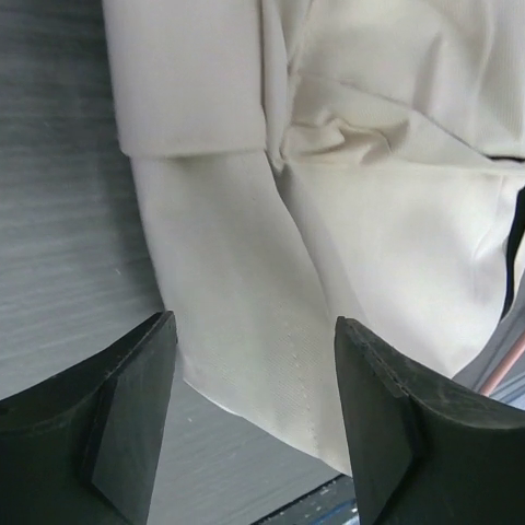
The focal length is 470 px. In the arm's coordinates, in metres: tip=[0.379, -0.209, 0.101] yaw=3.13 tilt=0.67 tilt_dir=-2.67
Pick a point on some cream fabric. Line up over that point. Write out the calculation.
Cream fabric: at (321, 114)
Going straight down, the gripper lands at: (171, 246)
Gap right in the image ≈ 0.082 m
Gap up in the image ≈ 0.038 m
Image right, in the arm's axes = (cos(yaw), sin(yaw)) = (cos(3.13), sin(3.13)) = (-1.000, 0.012)
Image up, in the arm's axes = (-sin(yaw), cos(yaw)) = (-0.012, -1.000)
Move = gap right · image right + gap up · image up = 0.082 · (-1.000, 0.012) + 0.038 · (-0.012, -1.000) = (-0.082, -0.037) m
New position = tip + move = (0.379, -0.209) + (-0.082, -0.037) = (0.297, -0.246) m
Distance to move = √((-0.082)² + (-0.037)²) = 0.090 m
Lined up to begin with (within 0.02 m)? 0.090 ≥ 0.02, so no
